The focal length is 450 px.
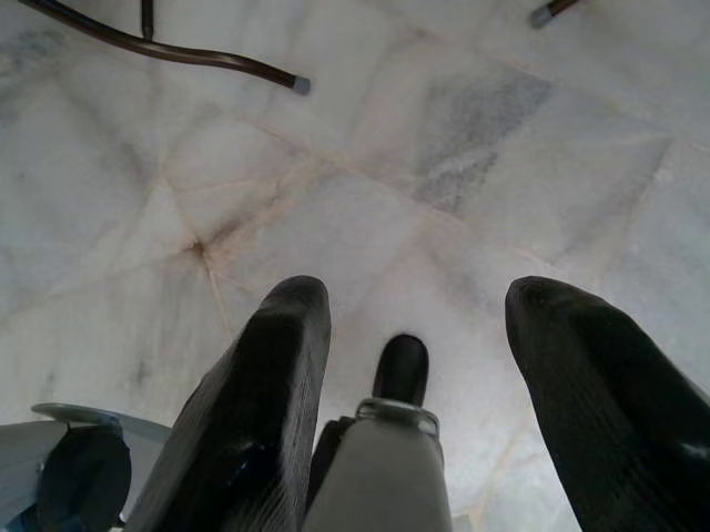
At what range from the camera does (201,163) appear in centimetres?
73.7

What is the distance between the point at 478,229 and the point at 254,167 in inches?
14.37

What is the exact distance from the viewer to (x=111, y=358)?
718 millimetres

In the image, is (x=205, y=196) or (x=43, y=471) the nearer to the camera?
(x=43, y=471)

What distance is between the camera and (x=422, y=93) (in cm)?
69.5

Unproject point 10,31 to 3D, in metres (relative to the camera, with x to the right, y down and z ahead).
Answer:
(-0.687, -0.461, 0.884)

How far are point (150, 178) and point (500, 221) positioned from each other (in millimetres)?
577

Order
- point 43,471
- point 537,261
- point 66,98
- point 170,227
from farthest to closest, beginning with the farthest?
point 66,98, point 170,227, point 537,261, point 43,471

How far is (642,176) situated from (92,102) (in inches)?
37.12

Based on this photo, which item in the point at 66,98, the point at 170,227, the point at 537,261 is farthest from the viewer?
the point at 66,98

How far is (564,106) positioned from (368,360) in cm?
47.6

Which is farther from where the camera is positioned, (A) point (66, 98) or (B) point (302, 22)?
(A) point (66, 98)

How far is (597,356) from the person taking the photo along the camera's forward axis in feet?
0.21

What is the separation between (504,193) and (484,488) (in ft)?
1.38

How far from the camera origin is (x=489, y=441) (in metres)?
0.62

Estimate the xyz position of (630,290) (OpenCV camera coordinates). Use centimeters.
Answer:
(38.2, 3.8, 62.2)

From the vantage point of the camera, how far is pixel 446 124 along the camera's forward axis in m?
0.68

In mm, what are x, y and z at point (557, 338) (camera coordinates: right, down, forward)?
(34, 13, 76)

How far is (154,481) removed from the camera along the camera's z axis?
0.06 metres

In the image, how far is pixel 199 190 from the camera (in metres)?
0.73

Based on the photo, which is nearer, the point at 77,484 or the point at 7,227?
the point at 77,484

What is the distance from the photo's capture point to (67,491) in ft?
0.97
